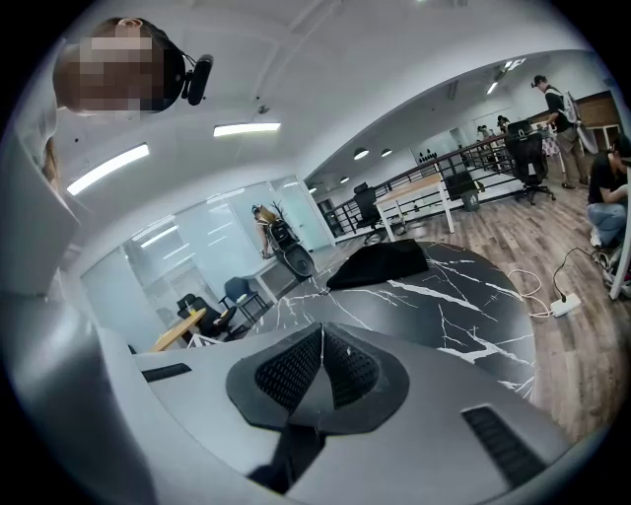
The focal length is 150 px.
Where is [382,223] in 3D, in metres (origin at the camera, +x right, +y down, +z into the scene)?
(1.308, -0.595, 3.077)

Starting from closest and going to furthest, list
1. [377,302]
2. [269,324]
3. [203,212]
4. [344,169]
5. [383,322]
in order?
[383,322] → [377,302] → [269,324] → [203,212] → [344,169]

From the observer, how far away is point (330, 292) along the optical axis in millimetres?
515

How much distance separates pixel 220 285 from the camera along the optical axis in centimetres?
236.9

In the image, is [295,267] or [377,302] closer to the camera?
[377,302]

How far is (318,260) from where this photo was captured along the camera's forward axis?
3.59 m

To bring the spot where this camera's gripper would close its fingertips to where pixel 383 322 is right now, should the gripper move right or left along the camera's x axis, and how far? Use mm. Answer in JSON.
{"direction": "right", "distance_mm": 136}

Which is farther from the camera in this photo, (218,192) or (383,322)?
(218,192)

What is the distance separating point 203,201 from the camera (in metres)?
2.37

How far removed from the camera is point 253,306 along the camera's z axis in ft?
8.36

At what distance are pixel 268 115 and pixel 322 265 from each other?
3396 mm

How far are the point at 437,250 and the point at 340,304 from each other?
1.115ft

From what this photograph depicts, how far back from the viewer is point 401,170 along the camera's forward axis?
3.86 meters

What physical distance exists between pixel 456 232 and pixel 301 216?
11.302 feet

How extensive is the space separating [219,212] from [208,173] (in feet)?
2.97

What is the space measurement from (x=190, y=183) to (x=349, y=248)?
358.3 centimetres

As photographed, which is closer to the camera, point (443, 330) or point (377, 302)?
point (443, 330)

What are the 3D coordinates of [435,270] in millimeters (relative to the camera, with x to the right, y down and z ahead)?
(289, 51, 325)

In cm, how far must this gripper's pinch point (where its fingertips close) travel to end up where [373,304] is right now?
29.1

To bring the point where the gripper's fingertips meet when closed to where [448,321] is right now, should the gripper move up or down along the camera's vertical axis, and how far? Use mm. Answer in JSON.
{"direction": "down", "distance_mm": 68}

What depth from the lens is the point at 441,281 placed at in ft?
0.93

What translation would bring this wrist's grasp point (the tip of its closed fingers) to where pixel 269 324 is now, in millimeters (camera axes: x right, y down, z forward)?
(-189, 222, 404)

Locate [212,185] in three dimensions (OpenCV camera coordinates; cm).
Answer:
(-219.3, -130.4, 246.3)

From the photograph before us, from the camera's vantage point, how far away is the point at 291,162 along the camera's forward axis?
12.169 feet

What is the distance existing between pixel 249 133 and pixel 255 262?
283.0 cm

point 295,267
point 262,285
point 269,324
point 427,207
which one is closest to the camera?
point 269,324

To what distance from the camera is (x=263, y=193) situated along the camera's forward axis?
10.362 ft
